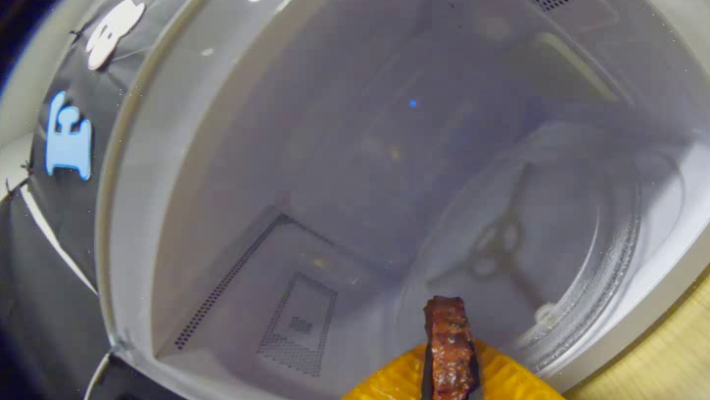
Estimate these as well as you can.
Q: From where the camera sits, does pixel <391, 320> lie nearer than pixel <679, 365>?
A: no
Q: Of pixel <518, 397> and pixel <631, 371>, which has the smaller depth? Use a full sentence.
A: Of pixel <518, 397> and pixel <631, 371>, the lower depth value goes to pixel <518, 397>.
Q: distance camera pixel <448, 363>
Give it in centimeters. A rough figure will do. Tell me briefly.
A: The z-distance from the camera to pixel <448, 363> is 9 centimetres.
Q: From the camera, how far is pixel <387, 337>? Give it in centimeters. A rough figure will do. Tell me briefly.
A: The photo places pixel <387, 337> at a depth of 21 centimetres.
